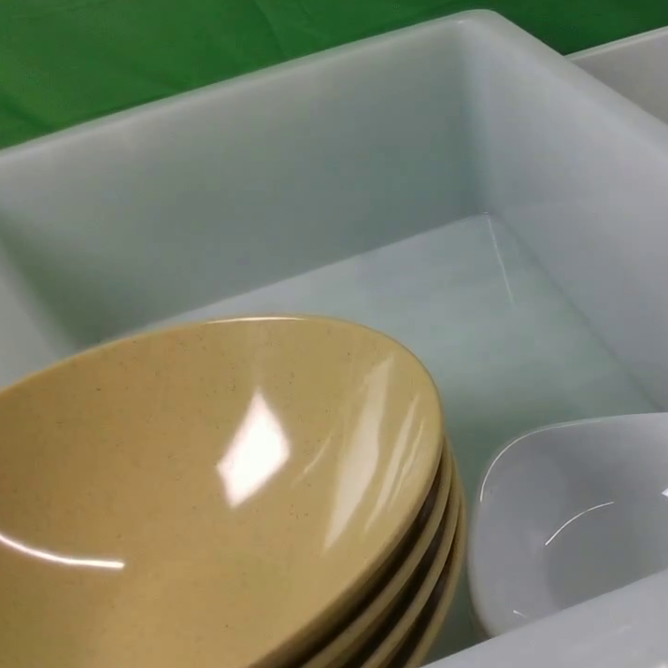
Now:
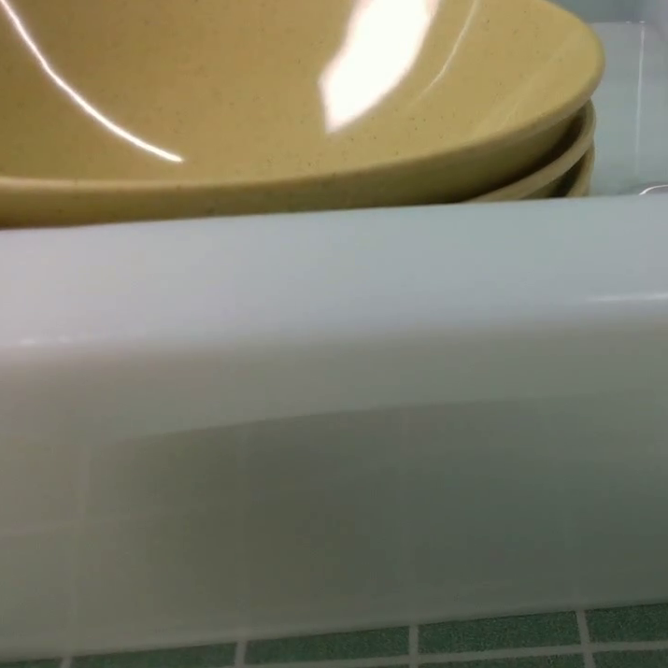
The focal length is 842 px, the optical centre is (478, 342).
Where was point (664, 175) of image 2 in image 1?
[537, 371]
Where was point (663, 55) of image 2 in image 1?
[512, 241]
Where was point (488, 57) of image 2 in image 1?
[355, 383]
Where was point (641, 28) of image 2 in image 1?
[488, 216]
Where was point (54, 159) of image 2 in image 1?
[12, 578]
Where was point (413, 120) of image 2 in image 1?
[308, 440]
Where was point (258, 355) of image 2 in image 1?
out of view
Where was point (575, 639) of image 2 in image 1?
out of view
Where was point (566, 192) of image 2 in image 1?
[441, 534]
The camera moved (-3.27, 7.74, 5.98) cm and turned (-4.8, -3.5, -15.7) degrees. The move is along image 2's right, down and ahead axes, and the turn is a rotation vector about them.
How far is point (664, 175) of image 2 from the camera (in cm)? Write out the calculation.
Match in image 1: (537, 371)
Lens distortion: small
With the camera's turn undone = (537, 371) rotated by (4.8, 3.5, 15.7) degrees = (588, 323)
Shift in y = 323 − 175 = 148 px
Pixels from centre = 323 − 342 = -19 px
Depth = (focal length × move down − pixels from centre × move ahead) ÷ shift = (842 × 7.74 − (-19) × 5.98) ÷ 148 = (6517.08 − (-113.62)) ÷ 148 = 6630.7 ÷ 148 = 44.8 cm
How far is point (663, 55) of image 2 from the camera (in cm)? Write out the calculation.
Match in image 1: (512, 241)
Lens distortion: small
With the camera's turn undone = (512, 241) rotated by (4.8, 3.5, 15.7) degrees = (600, 189)
Shift in y = 189 − 55 = 134 px
Pixels from centre = 189 − 342 = -153 px
Depth = (focal length × move down − pixels from centre × move ahead) ÷ shift = (842 × 7.74 − (-153) × 5.98) ÷ 134 = (6517.08 − (-914.94)) ÷ 134 = 7432.02 ÷ 134 = 55.5 cm
